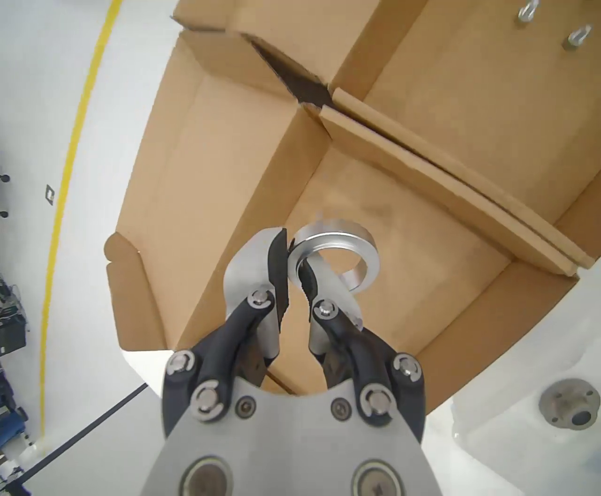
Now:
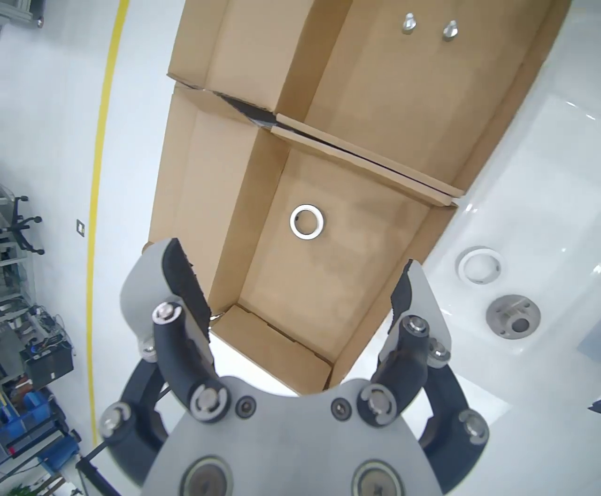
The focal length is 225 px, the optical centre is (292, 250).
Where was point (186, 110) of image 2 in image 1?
[189, 70]
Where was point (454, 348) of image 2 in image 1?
[493, 430]
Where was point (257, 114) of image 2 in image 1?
[301, 85]
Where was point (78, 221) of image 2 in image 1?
[48, 187]
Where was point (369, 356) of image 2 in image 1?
hidden
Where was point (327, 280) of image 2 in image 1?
hidden
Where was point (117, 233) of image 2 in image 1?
[89, 206]
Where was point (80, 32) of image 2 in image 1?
out of view
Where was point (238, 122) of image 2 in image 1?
[266, 93]
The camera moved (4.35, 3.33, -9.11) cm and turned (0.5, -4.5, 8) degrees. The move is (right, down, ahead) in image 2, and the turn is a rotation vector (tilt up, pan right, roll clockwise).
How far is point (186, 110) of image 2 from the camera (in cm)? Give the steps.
In image 1: (189, 70)
Lens distortion: too large to triangulate
Depth by eye ≈ 39.0 cm
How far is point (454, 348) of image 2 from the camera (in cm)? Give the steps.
In image 1: (493, 430)
Lens distortion: too large to triangulate
Depth by eye ≈ 29.0 cm
